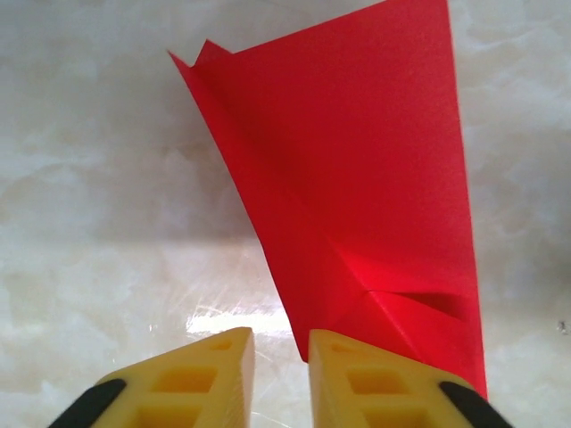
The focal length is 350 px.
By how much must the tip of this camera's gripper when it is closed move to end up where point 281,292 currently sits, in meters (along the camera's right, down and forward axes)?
(0.000, -0.005, 0.044)

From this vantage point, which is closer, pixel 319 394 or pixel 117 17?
pixel 319 394

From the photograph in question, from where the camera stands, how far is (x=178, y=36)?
4.74 inches

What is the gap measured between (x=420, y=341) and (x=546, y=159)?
3.39 inches

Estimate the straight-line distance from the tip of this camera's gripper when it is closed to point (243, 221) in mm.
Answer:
54

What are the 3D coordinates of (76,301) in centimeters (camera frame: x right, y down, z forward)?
(-8.1, 3.4, 13.9)

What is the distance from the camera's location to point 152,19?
0.12m

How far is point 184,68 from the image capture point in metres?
0.12

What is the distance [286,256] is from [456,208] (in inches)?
2.66

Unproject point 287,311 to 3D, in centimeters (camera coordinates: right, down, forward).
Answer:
(0.3, 3.8, 14.0)

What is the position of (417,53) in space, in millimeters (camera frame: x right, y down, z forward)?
(48, -57, 121)

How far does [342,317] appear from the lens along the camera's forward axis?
13.4 centimetres

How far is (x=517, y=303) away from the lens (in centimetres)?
14.7

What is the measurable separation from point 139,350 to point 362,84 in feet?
0.45

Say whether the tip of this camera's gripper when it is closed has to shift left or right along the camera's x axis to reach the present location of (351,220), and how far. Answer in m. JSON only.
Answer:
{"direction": "right", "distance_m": 0.026}

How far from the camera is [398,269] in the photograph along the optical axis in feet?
0.44

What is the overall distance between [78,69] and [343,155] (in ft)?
0.32

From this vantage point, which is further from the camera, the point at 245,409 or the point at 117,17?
the point at 117,17

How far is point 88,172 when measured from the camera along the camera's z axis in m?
0.13

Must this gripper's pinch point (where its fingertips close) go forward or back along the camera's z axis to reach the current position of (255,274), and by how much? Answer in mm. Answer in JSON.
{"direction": "forward", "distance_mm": 46}

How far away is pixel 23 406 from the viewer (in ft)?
0.48

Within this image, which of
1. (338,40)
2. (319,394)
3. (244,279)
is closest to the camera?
(319,394)

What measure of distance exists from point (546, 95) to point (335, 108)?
8.1cm

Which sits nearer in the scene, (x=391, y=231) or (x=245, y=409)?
(x=245, y=409)

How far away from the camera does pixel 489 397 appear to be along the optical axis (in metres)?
0.16

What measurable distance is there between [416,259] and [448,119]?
0.173ft

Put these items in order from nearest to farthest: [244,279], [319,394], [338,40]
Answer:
[319,394]
[338,40]
[244,279]
